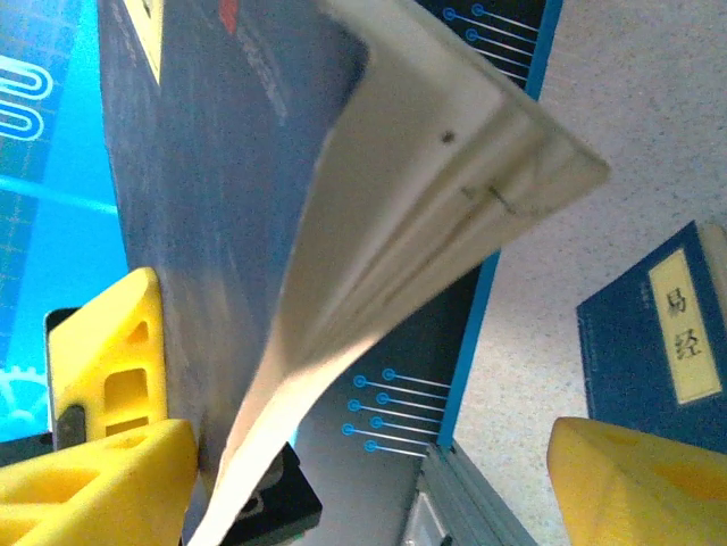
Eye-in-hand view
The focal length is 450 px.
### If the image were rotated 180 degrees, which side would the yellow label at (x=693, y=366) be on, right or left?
left

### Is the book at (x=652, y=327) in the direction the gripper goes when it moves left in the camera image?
no

